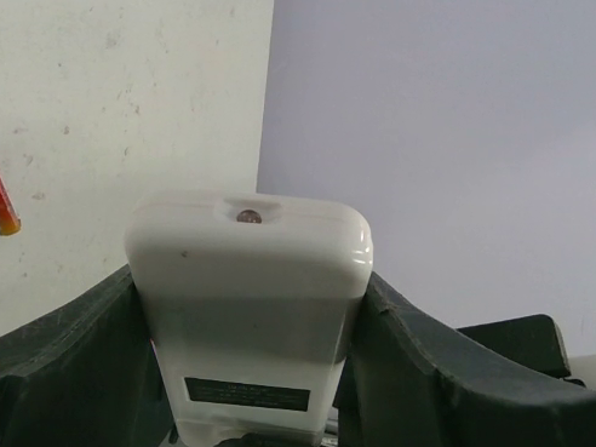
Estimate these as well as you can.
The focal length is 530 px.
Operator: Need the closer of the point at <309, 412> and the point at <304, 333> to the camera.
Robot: the point at <304, 333>
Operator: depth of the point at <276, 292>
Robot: 11.7 cm
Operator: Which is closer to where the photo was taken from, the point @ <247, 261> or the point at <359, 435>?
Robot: the point @ <247, 261>
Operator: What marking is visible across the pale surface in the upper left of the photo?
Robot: The surface is scattered with small, dark specks.
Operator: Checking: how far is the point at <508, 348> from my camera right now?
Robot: 19.9 cm
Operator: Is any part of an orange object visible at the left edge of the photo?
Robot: Yes, part of one is visible.
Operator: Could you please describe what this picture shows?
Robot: A glossy white, rounded object with a dark rectangular panel is seen between black gripper parts, above a pale, speckled surface beside a plain grey area.
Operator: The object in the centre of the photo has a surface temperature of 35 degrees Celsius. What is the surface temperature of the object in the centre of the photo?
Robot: 35 degrees Celsius
